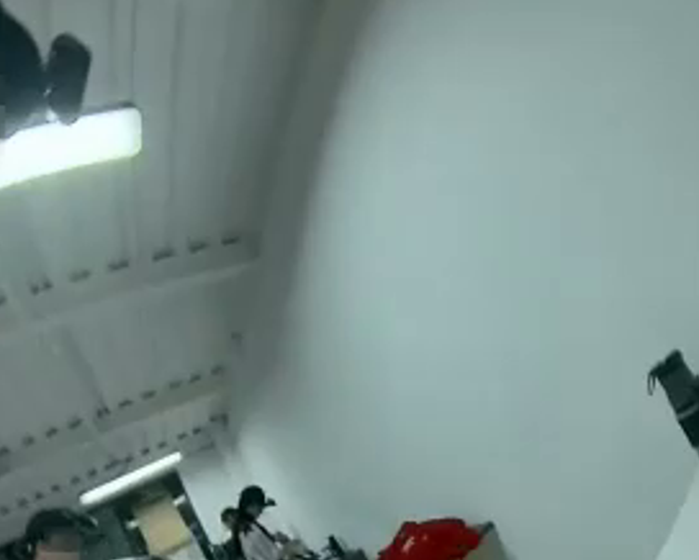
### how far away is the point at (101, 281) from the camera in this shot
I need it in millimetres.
2133 mm

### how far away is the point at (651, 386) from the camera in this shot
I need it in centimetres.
70.4 cm

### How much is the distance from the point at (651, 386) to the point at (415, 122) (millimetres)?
1071 mm

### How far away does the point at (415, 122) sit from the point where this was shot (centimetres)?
133.1 cm

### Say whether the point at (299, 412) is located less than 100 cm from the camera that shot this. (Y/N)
N

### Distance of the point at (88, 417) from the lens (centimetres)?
305.3 cm

